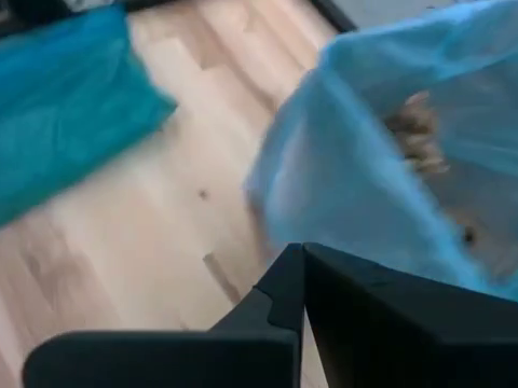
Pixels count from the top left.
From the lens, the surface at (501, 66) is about 10.5 inches away.
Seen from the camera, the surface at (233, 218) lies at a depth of 14.8 inches.
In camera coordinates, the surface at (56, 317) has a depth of 12.0 inches.
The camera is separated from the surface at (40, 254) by 12.7 inches.
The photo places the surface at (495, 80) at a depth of 10.8 inches.
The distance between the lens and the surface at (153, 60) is 17.3 inches.
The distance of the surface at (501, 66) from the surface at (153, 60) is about 14.6 inches.
